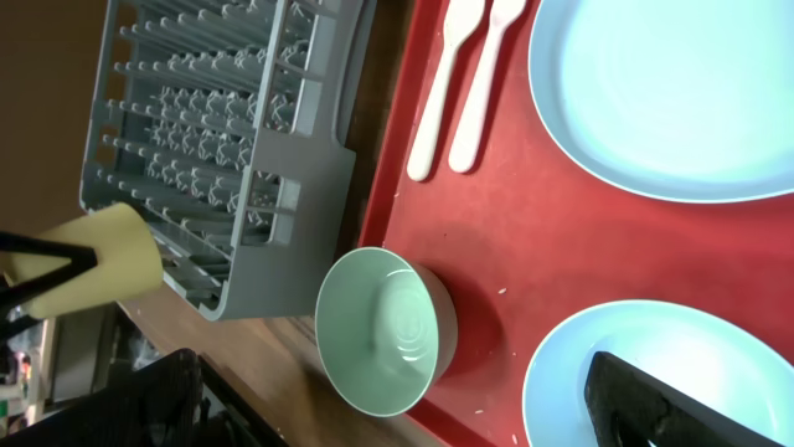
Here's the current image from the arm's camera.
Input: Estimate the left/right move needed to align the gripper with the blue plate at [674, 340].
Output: Right by 0.144 meters
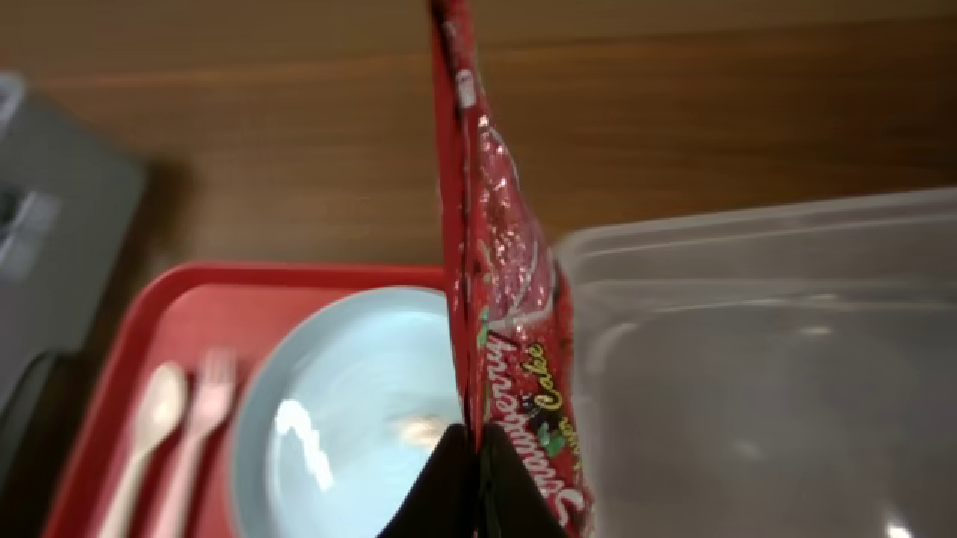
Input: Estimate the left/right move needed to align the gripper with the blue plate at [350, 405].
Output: Left by 0.074 meters
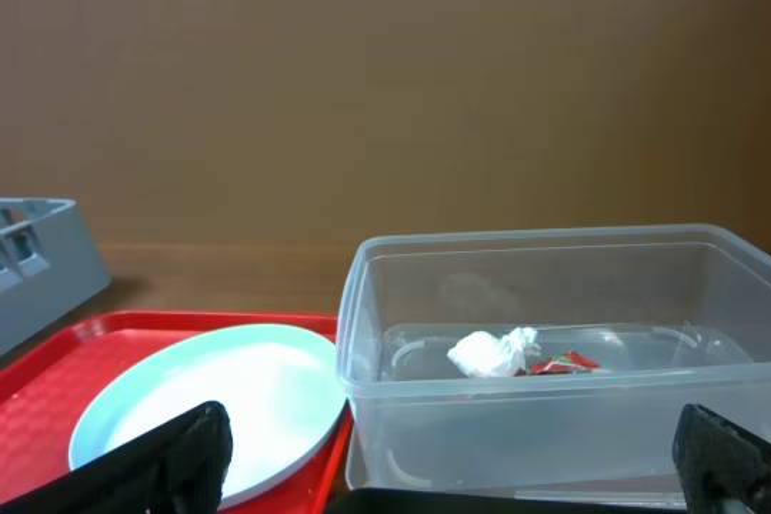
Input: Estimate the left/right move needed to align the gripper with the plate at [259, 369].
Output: Left by 0.163 meters
